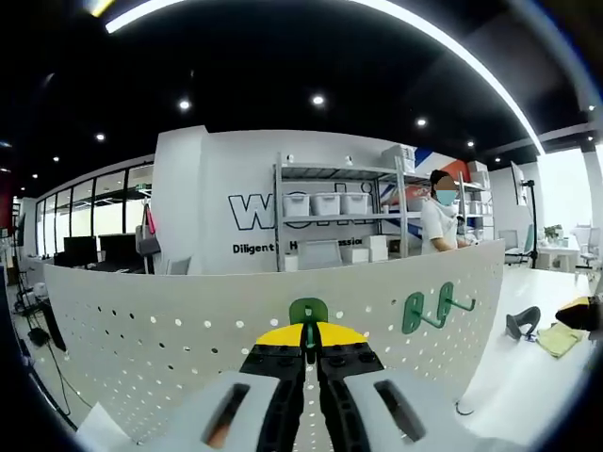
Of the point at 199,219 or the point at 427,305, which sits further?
the point at 199,219

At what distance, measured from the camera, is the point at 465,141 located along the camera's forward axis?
9.450ft

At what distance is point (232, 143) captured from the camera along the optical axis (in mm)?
2400

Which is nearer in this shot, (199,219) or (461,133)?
(199,219)

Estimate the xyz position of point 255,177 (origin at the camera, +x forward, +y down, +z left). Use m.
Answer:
(2.473, -0.694, 0.658)

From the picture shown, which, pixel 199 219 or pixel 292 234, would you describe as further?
pixel 292 234

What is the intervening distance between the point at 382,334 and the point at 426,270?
0.073 meters

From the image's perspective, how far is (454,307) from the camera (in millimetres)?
176

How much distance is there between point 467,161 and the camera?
3.530 metres

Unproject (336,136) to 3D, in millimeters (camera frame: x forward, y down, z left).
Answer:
(2742, -1428, -458)

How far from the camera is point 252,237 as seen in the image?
2.472 metres

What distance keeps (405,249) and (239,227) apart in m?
2.096

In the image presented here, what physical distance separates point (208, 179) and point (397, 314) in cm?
267.8

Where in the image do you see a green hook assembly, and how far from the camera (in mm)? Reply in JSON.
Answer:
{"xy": [309, 313], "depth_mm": 109}

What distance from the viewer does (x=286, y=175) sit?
2273 millimetres

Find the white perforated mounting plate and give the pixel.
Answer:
(140,321)

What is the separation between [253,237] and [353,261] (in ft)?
4.148

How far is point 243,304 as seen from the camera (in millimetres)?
131

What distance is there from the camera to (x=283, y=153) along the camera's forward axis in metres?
2.554
